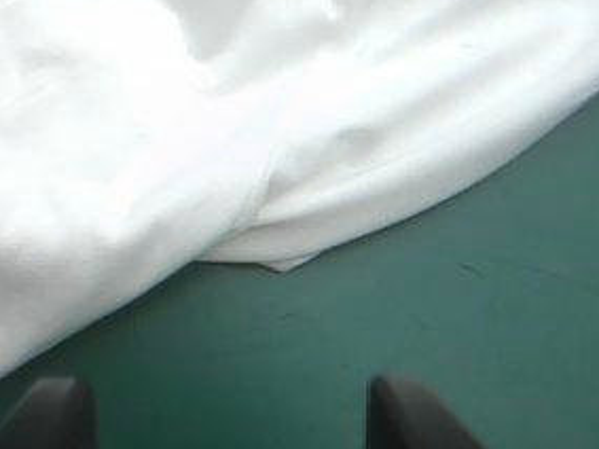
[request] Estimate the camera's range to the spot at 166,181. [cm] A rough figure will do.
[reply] 32
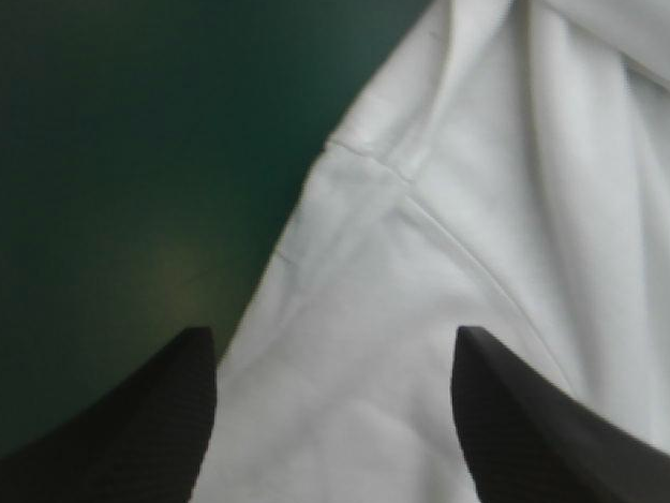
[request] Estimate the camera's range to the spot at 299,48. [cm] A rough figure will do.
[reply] 18
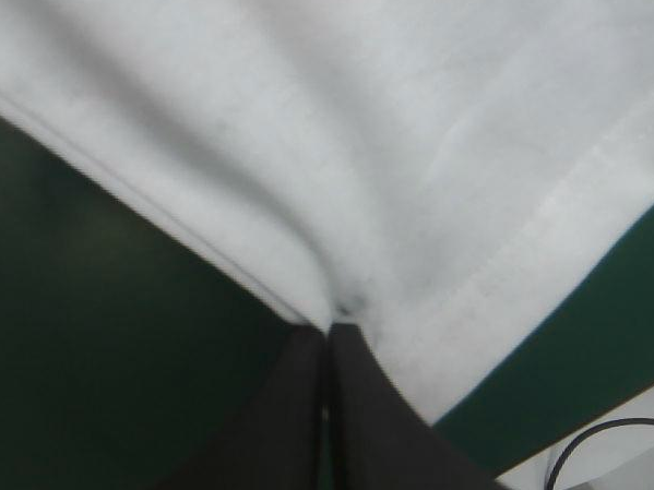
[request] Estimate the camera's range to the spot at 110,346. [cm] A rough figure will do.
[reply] 13
